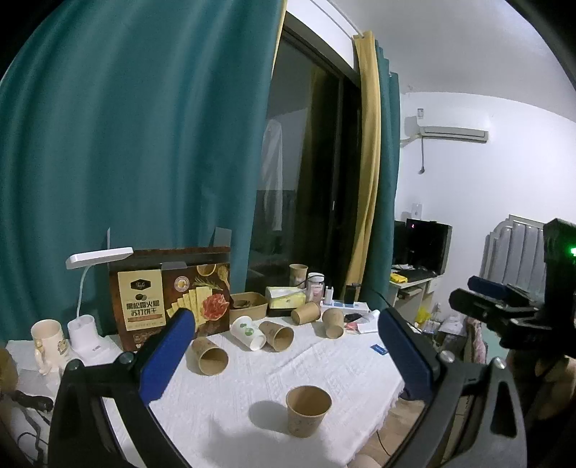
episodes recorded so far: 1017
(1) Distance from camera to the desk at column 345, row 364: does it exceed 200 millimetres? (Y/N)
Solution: Y.
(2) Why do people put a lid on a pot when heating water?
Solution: The lid traps heat and steam, so the water boils sooner.
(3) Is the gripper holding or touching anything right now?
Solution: No, the gripper looks empty and isn't touching anything.
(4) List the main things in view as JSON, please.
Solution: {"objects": ["white table", "brown paper cups", "white patterned cup", "desk lamp", "dark decorated box", "teal curtains", "yellow curtain", "window", "air conditioner", "monitor", "gripper"]}
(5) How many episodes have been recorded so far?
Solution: 1017 episodes have been recorded so far.
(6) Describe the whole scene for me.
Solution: A white table holds several brown paper cups, some upright and some tipped over, along with a lamp, a dark decorated box and other small items. Behind it are tall teal curtains and a dark window, with a wall-mounted air conditioner and a monitor off to the right. Dark gripper parts show along the bottom edge, and part of another dark robotic device is at the right.
